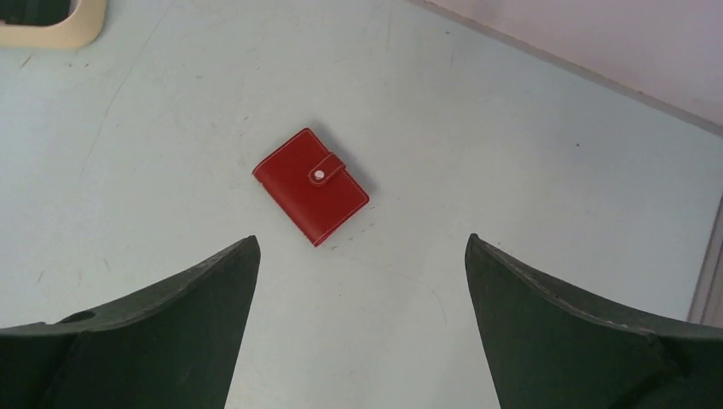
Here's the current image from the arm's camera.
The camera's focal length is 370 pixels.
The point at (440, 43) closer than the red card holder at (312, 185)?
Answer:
No.
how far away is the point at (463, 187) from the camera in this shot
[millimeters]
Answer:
I'd estimate 405 millimeters.
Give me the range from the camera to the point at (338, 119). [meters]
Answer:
That's 0.416 meters.
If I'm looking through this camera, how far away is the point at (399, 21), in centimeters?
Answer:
Roughly 44.4 centimeters.
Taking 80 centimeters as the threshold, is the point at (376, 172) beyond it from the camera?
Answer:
No.
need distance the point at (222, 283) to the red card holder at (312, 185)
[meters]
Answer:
Around 0.273 meters.
